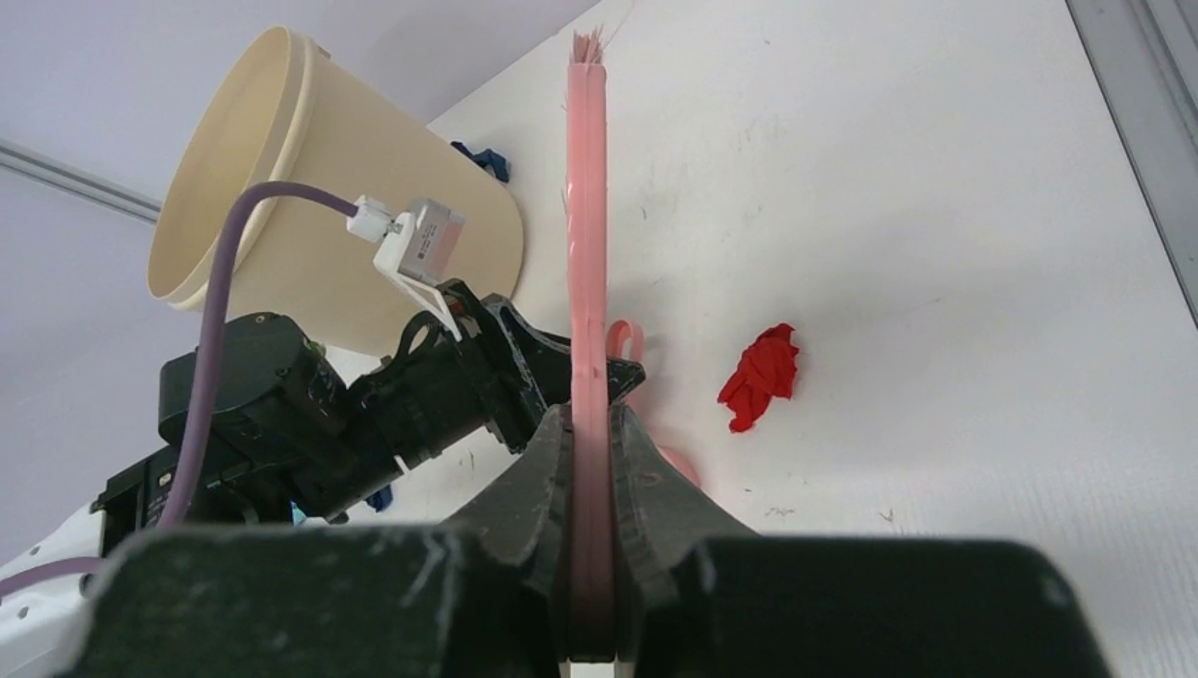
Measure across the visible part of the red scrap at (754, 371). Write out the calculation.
Physical size ≈ 3.3 cm
Edges: (740, 357), (779, 396)
Size in the image = sqrt((779 - 740)^2 + (396 - 357)^2) = 55 px
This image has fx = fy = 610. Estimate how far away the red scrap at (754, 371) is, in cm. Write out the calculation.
Distance from the camera = focal length * physical size / size in the image = 610 * 3.3 / 55 = 36.6 cm
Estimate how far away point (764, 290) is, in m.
0.411
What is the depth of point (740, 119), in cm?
47.0
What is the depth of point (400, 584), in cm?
3.2
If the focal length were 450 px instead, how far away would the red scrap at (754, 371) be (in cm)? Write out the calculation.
Distance from the camera = focal length * physical size / size in the image = 450 * 3.3 / 55 = 27.0 cm
